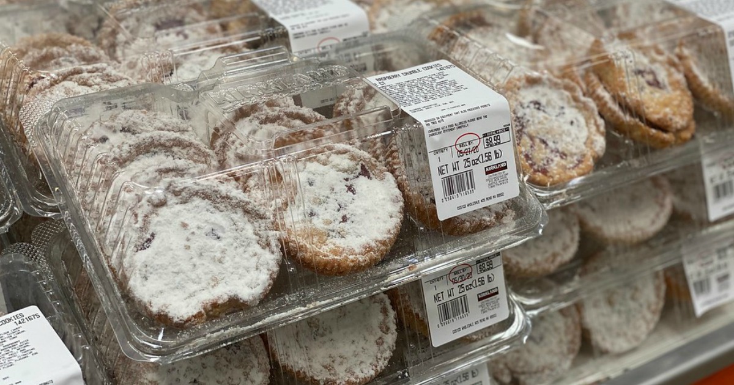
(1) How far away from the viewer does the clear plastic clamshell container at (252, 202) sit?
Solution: That's 23 in.
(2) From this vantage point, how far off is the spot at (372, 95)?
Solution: The spot at (372, 95) sits about 26 in away.
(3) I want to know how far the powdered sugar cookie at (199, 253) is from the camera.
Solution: About 23 in from the camera.
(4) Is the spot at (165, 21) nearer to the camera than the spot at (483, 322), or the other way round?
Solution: The spot at (483, 322) is in front.
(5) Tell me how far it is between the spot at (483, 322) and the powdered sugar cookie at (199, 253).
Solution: Just about 7 in.
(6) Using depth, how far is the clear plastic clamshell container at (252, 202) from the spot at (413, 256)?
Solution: They're about 4 in apart.
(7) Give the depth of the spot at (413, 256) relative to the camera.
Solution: About 25 in from the camera.
